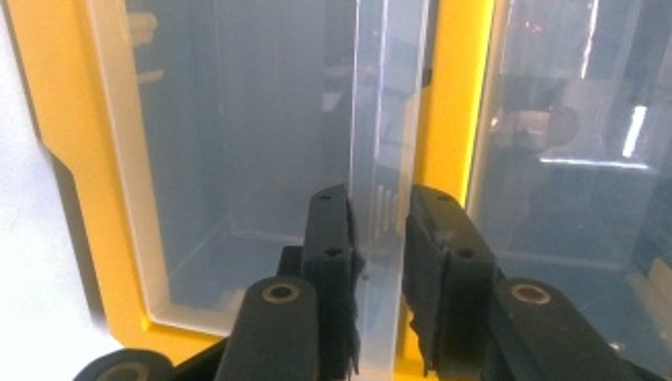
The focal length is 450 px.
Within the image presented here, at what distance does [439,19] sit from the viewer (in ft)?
0.284

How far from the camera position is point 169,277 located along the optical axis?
0.149m

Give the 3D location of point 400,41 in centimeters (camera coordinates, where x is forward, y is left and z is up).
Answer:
(8.2, -1.2, 2.7)

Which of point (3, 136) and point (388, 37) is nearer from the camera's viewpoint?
point (388, 37)

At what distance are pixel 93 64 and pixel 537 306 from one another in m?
0.107

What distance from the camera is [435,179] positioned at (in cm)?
9.4

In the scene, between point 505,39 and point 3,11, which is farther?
point 505,39

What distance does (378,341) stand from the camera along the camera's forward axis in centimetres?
10.8

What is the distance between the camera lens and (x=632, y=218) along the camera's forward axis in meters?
0.171

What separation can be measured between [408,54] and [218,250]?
86 mm

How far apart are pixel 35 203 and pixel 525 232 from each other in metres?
0.175

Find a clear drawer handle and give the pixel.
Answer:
(384, 158)

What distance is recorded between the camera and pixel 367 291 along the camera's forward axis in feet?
0.328

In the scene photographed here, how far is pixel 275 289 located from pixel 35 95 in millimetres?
98

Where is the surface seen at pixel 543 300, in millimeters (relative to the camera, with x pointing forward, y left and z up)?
(70, -33, -17)

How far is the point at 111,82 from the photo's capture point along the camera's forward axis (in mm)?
103

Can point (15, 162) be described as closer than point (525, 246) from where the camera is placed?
Yes

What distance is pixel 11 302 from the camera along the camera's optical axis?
0.124 m
